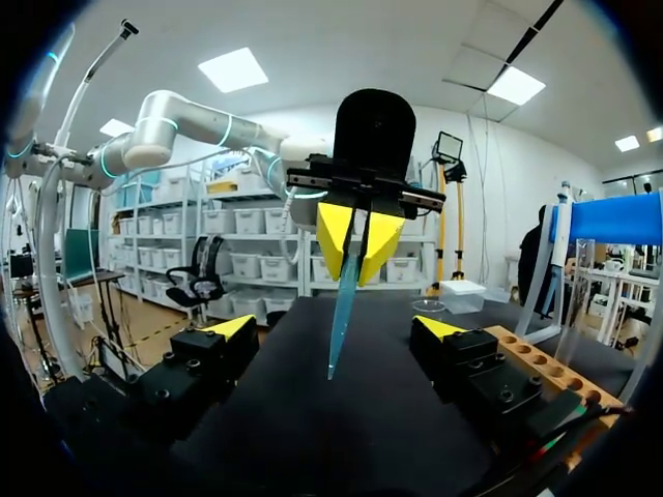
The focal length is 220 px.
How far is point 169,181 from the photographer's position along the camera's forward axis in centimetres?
197.1

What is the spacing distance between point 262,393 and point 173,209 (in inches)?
122.11

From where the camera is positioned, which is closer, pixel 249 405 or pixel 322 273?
pixel 249 405

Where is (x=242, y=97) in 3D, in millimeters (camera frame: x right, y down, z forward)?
(-1153, -1789, 2102)

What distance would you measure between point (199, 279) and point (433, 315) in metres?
1.67

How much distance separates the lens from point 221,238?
169.6 centimetres

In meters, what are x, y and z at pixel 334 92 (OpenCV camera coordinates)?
(-0.021, -1.764, 2.151)

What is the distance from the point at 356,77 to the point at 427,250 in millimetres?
2019

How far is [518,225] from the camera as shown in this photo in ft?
7.09

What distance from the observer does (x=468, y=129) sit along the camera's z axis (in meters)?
2.19

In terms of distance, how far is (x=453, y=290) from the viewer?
0.51 meters

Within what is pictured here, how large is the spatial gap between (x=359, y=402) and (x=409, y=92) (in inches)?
109.37

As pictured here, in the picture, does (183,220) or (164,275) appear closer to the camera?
(183,220)

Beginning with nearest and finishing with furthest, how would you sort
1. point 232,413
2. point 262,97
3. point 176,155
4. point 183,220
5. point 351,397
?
1. point 232,413
2. point 351,397
3. point 183,220
4. point 262,97
5. point 176,155

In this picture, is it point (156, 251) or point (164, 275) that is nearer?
point (156, 251)

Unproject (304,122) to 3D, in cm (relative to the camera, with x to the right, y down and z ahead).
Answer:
(-38.9, -145.8, 237.4)

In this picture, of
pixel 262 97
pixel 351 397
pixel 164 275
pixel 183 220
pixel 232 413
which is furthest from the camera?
pixel 164 275

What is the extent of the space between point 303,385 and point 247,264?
1.81m

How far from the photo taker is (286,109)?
7.845ft

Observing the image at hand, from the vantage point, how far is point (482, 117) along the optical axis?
2.16 metres

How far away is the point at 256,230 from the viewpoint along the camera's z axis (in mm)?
1927

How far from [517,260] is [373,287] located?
5.364ft

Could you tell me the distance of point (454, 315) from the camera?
1.600ft
